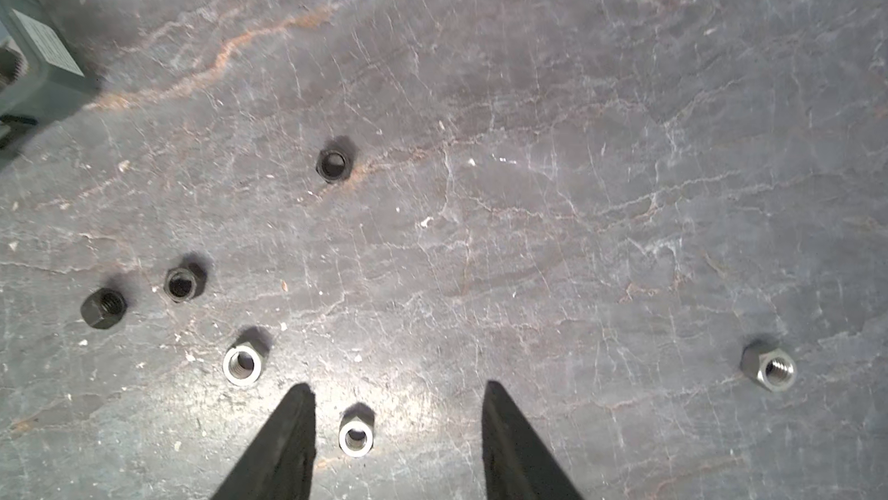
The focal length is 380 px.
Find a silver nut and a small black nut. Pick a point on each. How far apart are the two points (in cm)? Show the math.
Silver nut: pixel (766, 365), depth ≈ 23.8 cm
Small black nut: pixel (104, 306), depth ≈ 23.1 cm
Difference across the image ≈ 41.7 cm
Depth difference = 23.8 - 23.1 = 0.7 cm
Straight-line distance = √(difference across the image² + depth difference²) = √(41.7² + 0.7²) = 41.7 cm
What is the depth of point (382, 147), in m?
0.247
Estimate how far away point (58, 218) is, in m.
0.248
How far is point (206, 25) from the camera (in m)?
0.247
